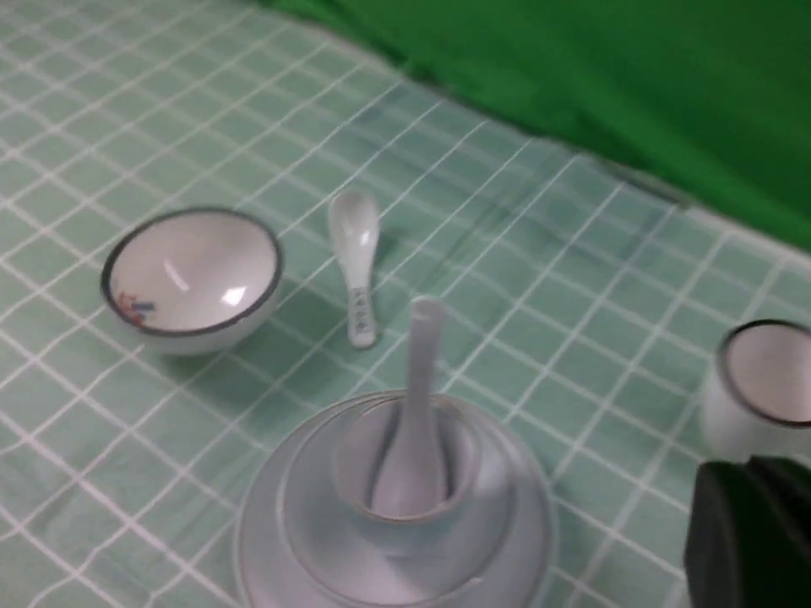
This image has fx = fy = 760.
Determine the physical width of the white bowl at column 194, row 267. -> 0.111 meters
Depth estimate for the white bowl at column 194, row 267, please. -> 0.528 meters
